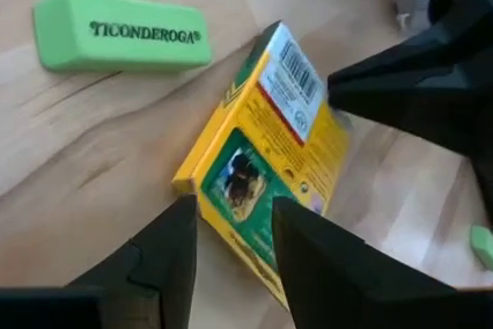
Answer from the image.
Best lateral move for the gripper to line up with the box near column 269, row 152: right.
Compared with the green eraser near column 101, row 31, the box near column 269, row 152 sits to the right in the photo.
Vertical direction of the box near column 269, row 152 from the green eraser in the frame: down
